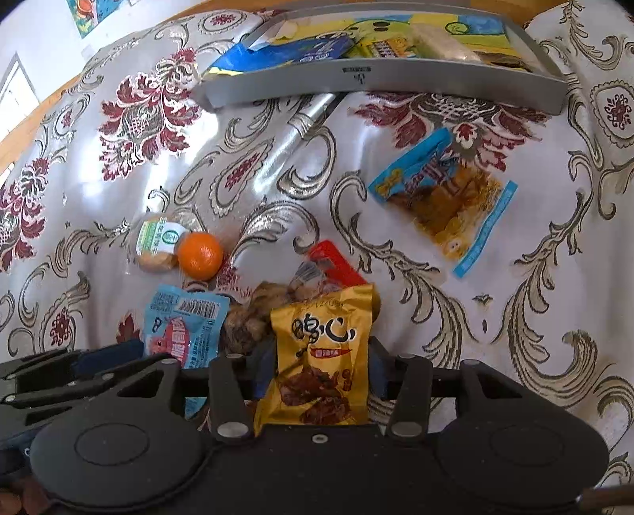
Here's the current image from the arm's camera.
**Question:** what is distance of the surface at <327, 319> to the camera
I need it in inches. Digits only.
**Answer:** 5.4

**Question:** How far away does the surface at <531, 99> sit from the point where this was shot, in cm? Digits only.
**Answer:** 16.7

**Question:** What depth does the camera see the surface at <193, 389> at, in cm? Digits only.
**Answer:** 8.3

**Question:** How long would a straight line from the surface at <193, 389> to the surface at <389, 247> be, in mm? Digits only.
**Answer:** 162

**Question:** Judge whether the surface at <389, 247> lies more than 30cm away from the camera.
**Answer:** no

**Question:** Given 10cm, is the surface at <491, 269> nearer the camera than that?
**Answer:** no

